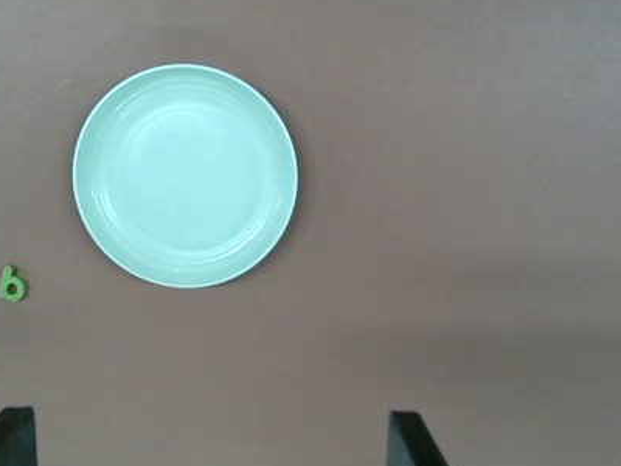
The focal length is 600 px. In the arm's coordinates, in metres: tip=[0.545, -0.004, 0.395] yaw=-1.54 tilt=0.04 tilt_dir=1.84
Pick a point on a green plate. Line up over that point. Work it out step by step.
Green plate: at (187, 176)
Where the gripper would land: (256, 218)
Error right in the image ≈ -0.064 m
Error up in the image ≈ 0.039 m
Image right, in the arm's axes = (cos(yaw), sin(yaw)) = (cos(-1.54), sin(-1.54)) = (0.031, -1.000)
Image up, in the arm's axes = (-sin(yaw), cos(yaw)) = (1.000, 0.031)
Move = error right × image right + error up × image up = -0.064 × (0.031, -1.000) + 0.039 × (1.000, 0.031) = (0.037, 0.065) m
Goal = tip + move = (0.545, -0.004) + (0.037, 0.065) = (0.582, 0.061) m
Distance to move = √(0.037² + 0.065²) = 0.075 m
Lined up before the move (within 0.02 m)? 0.075 ≥ 0.02, so no
